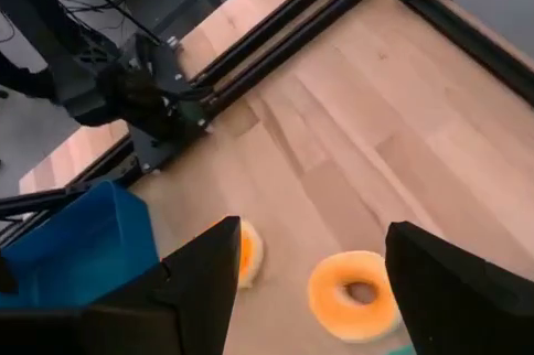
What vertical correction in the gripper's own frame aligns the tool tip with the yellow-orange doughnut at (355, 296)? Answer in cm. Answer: down 18.3
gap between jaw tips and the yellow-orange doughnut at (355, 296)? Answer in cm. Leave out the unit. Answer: 27.3
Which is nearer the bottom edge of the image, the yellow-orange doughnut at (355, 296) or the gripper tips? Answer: the yellow-orange doughnut at (355, 296)
